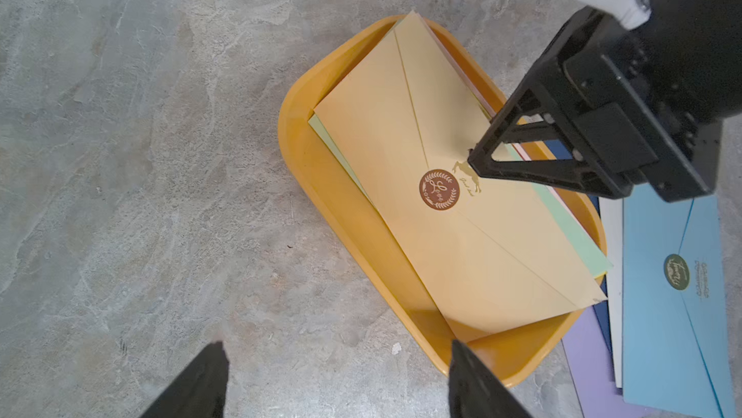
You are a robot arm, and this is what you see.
Operator: Which direction, right or left, in the image should the cream envelope be carried to place it onto the green seal?
Robot: right
Operator: If someone pokes the right side of the cream envelope from the camera's perspective, does it slide closer or farther with respect to the green seal?
Robot: farther
